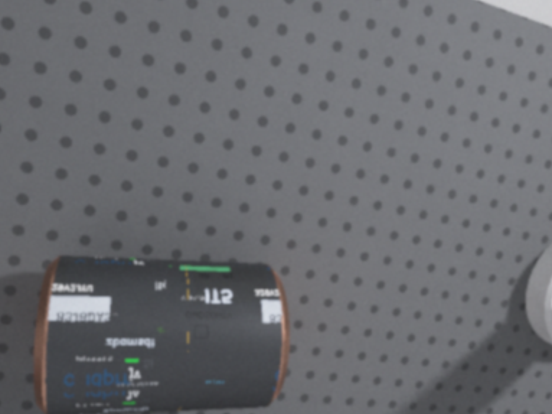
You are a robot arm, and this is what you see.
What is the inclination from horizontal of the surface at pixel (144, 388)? approximately 17°
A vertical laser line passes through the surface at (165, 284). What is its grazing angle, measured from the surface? approximately 30°
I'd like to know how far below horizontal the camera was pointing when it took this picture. approximately 72°
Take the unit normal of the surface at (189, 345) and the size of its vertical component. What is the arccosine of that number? approximately 16°
